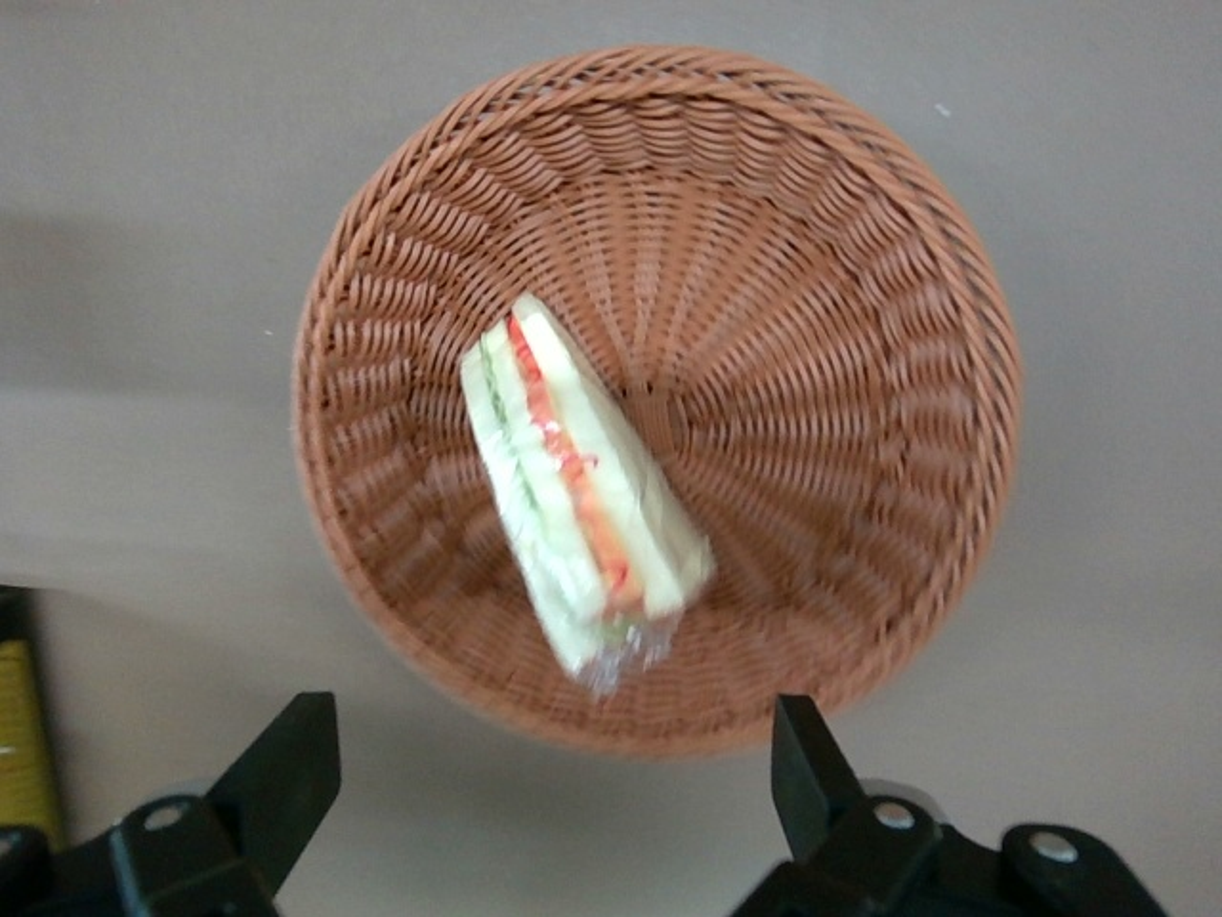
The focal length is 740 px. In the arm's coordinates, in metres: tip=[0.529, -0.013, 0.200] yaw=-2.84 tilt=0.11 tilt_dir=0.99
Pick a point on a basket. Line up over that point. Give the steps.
Basket: at (778, 291)
Going straight down, the gripper lands at: (601, 562)
Gap right in the picture ≈ 0.068 m
Gap up in the picture ≈ 0.088 m
Picture right, in the arm's axes = (cos(yaw), sin(yaw)) = (cos(-2.84), sin(-2.84)) = (-0.955, -0.297)
Picture up, in the arm's axes = (-sin(yaw), cos(yaw)) = (0.297, -0.955)
Move = gap right × picture right + gap up × picture up = 0.068 × (-0.955, -0.297) + 0.088 × (0.297, -0.955) = (-0.039, -0.104) m
New position = tip + move = (0.529, -0.013) + (-0.039, -0.104) = (0.490, -0.117) m
Distance to move = √((-0.039)² + (-0.104)²) = 0.111 m
Already lined up (within 0.02 m)? 0.111 ≥ 0.02, so no
